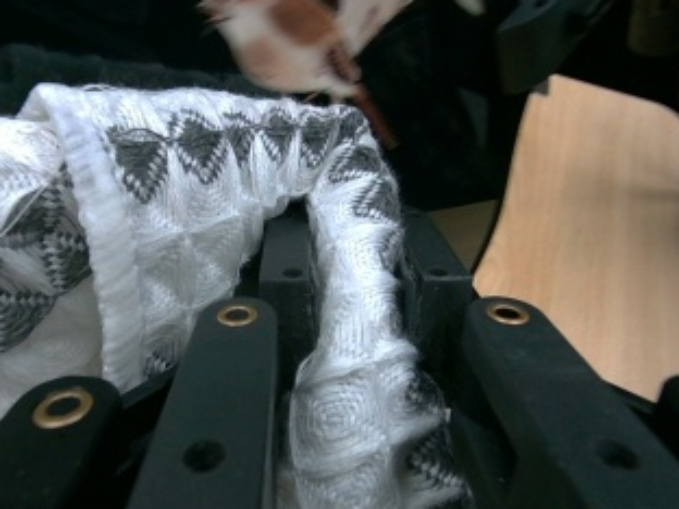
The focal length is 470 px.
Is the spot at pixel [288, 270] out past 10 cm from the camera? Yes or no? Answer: No.
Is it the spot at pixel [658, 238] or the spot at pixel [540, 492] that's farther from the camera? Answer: spot at pixel [658, 238]
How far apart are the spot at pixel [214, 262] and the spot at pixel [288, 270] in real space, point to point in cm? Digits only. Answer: 1.7
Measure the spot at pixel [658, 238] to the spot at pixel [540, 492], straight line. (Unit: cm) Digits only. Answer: 30.4
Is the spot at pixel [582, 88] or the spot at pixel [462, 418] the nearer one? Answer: spot at pixel [462, 418]
